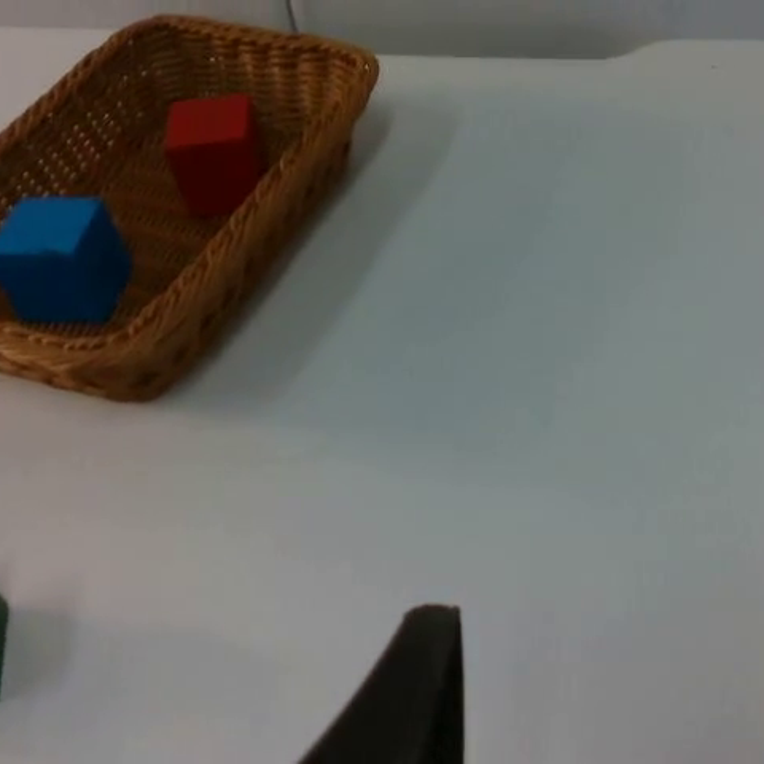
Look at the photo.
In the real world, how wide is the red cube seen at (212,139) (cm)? About 5.4 cm
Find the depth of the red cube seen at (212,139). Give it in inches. About 22.5 in
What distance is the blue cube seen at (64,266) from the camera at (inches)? About 20.5 in
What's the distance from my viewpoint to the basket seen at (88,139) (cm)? About 63.0 cm
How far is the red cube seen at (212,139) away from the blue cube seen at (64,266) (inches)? About 4.5 in
